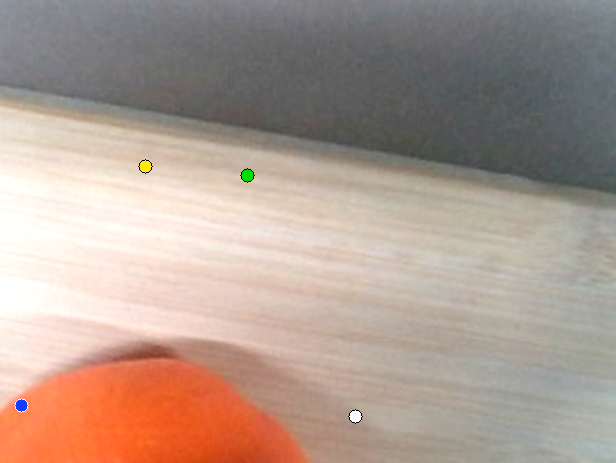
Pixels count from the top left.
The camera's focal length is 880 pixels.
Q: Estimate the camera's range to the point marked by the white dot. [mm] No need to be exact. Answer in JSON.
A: {"answer_mm": 191}
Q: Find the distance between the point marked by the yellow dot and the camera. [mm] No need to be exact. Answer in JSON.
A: {"answer_mm": 172}
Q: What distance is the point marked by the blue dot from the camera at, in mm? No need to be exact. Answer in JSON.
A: {"answer_mm": 163}
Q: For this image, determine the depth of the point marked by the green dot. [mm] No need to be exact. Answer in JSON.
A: {"answer_mm": 174}
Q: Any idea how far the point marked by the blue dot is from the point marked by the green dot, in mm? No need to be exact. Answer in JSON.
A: {"answer_mm": 63}
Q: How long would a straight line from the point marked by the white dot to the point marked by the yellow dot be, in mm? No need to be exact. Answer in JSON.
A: {"answer_mm": 70}
